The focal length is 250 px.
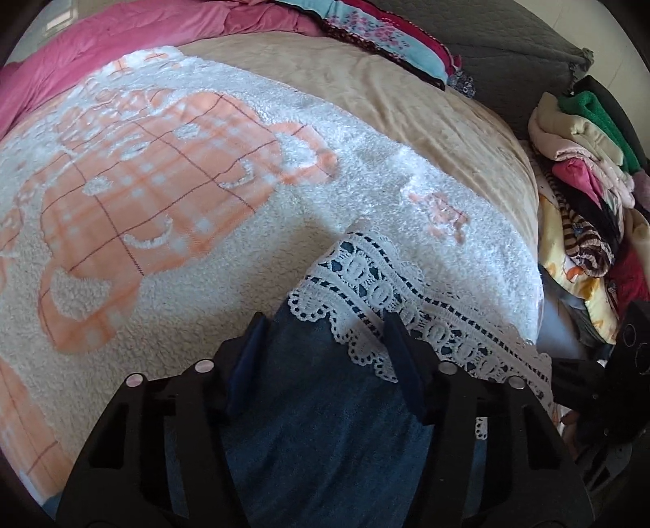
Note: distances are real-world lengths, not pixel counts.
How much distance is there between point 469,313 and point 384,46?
775 mm

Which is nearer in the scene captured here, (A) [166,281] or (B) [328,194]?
(A) [166,281]

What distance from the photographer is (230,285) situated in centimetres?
12.1

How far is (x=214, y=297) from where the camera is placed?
0.12 metres

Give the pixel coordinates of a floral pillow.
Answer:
[382,32]

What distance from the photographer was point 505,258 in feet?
0.61

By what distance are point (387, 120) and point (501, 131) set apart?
446 mm

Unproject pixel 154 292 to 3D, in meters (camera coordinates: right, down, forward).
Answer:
(-0.088, 0.018, 0.107)

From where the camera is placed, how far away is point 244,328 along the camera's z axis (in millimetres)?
112

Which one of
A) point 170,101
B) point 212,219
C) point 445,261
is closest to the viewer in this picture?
point 212,219

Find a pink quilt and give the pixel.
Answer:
[122,44]

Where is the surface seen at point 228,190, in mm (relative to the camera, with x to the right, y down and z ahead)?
(-63, -44, 151)

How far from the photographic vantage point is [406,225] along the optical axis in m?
0.17

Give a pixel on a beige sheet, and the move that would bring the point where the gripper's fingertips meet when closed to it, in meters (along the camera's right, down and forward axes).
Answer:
[406, 102], offset (0.136, -0.295, 0.213)

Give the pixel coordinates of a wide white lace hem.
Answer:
(390, 293)

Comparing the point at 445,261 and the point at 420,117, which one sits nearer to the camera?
the point at 445,261

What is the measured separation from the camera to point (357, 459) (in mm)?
79

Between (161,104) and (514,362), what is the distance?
36.3cm

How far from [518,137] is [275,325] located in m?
1.16

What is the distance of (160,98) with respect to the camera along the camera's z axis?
0.18m

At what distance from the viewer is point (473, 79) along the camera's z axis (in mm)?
673
